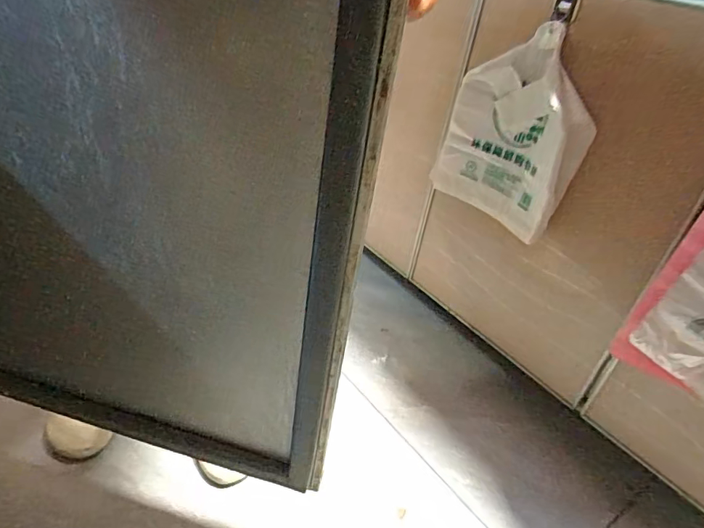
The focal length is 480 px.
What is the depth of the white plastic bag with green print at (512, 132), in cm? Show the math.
Endpoints: (562, 22), (464, 202)
True span ≈ 31.4 cm
Apparent span = √((562 − 464)² + (202 − 22)²) = 205 px
Distance = focal length × true span / apparent span = 480 × 31.4 / 205 = 73.5 cm
